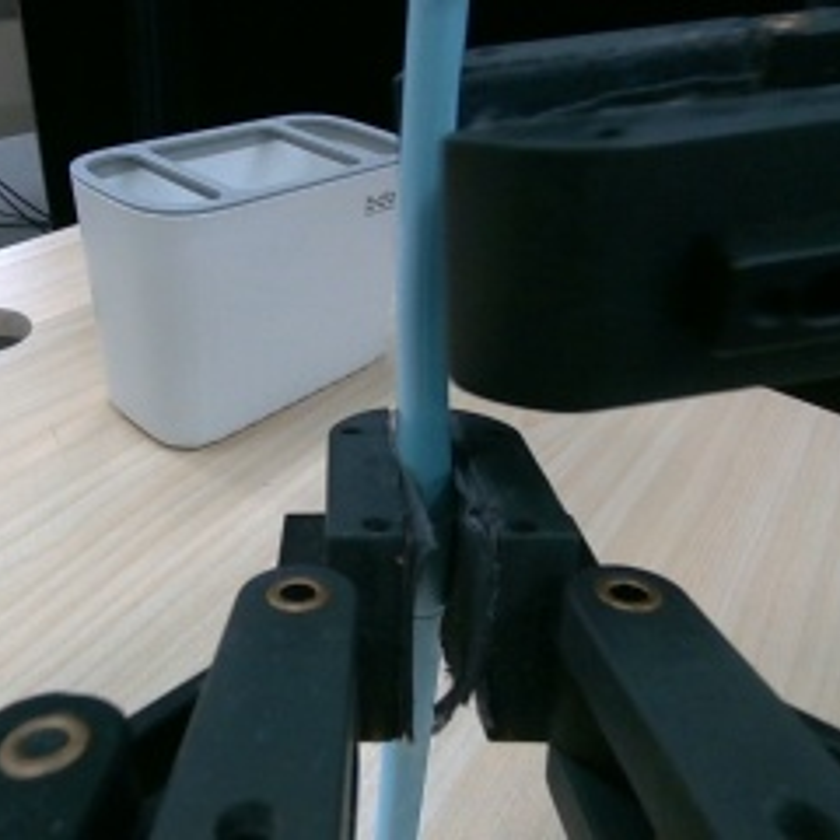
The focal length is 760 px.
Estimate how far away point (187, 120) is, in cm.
138.7
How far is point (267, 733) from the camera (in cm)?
6.5
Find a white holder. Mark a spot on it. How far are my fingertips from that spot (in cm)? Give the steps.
Where the fingertips would meet: at (425, 470), depth ≈ 11.4 cm
White holder: at (239, 218), depth ≈ 28.0 cm
Ahead = object depth - fingertip depth = 28.0 - 11.4 = 16.6 cm
Right of the fingertips ≈ -5.4 cm
Down from the fingertips ≈ -8.2 cm
Total distance = √(ahead² + right² + down²) = √(16.6² + (-5.4)² + (-8.2)²) = 19.3 cm
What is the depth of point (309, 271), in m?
0.324
